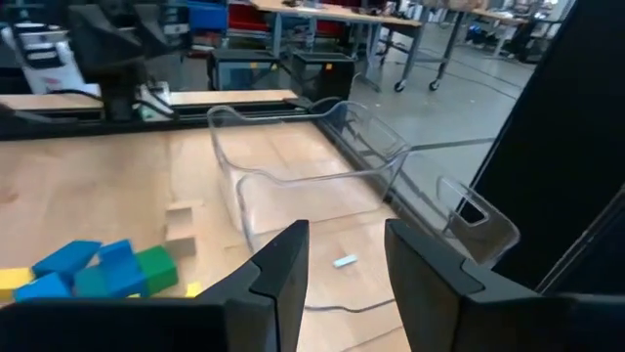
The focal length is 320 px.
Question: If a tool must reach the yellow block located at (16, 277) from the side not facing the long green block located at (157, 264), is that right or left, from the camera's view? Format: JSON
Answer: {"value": "left"}

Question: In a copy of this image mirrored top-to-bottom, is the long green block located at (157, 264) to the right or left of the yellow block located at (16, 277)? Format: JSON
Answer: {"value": "right"}

